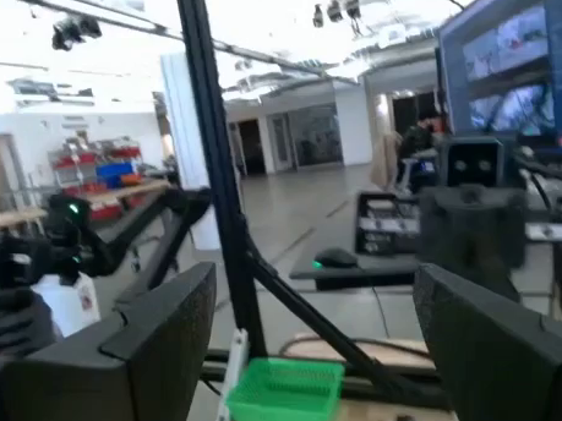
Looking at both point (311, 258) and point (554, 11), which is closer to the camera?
point (554, 11)

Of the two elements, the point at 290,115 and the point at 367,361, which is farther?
the point at 290,115

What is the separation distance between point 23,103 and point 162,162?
1.739 meters

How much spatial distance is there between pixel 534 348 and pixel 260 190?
5.442m

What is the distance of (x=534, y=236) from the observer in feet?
0.954

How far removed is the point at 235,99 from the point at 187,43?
5129 mm

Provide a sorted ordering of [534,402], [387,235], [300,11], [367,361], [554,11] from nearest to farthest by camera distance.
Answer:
[534,402] → [387,235] → [367,361] → [554,11] → [300,11]

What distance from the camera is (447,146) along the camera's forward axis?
0.334m

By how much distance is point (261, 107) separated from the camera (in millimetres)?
5543

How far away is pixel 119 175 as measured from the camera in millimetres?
4695

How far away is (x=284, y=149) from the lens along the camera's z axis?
5602 millimetres

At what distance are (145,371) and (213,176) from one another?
21.92 inches

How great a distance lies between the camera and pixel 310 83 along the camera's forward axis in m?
5.527

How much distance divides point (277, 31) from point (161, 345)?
5.721 m

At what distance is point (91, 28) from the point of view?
13.402 feet

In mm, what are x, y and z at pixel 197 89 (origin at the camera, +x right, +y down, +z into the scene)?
(-124, -179, 590)

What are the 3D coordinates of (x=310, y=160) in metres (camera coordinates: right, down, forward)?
(0.413, -0.704, 5.660)

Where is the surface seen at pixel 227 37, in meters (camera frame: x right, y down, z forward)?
(-0.701, -2.243, 5.132)

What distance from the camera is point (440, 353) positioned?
3.63 inches

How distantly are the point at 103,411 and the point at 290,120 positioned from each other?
567.3 centimetres

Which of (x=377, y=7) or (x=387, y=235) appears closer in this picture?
(x=387, y=235)

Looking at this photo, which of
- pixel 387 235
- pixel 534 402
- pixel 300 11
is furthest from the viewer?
pixel 300 11

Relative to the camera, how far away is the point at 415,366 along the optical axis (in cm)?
63.1
